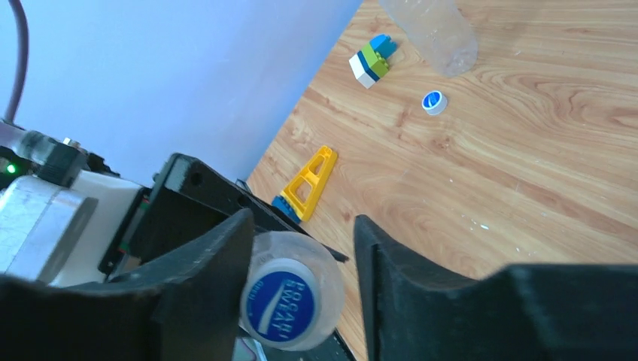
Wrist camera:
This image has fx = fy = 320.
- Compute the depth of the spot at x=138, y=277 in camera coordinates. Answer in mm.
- Close to 73 mm.
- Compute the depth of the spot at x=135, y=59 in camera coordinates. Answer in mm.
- Close to 603 mm.
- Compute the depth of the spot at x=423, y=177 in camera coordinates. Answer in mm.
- Close to 412 mm.
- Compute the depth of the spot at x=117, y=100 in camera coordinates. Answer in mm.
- Close to 617 mm.
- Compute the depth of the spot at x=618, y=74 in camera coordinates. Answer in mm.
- Close to 300 mm.
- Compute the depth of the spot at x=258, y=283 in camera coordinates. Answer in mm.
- Close to 114 mm.
